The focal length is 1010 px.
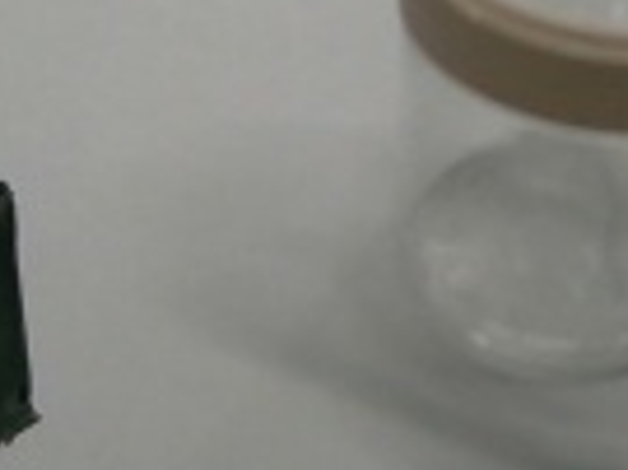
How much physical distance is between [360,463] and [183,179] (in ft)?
0.320

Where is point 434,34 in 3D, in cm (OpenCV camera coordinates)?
(2.2, -3.7, 18.2)

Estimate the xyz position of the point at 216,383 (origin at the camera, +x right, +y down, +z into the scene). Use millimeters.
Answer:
(-22, 33, 233)

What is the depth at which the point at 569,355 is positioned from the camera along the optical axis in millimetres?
235

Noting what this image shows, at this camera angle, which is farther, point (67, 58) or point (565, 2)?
point (67, 58)

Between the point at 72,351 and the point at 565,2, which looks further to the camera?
the point at 72,351

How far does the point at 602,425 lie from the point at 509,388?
22 mm

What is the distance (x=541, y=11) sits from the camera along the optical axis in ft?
0.549

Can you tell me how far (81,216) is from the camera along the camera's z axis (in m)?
0.270

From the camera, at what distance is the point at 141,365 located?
0.238m

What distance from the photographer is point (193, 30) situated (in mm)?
322

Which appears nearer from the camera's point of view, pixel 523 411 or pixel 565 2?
pixel 565 2

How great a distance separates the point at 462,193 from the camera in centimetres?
27.1

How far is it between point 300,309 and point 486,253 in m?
0.050

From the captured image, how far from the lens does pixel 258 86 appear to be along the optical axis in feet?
0.993

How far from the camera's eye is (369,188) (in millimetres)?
274

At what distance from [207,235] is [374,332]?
5.3 cm

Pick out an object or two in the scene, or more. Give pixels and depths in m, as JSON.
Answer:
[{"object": "jar", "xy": [602, 72], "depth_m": 0.164}]
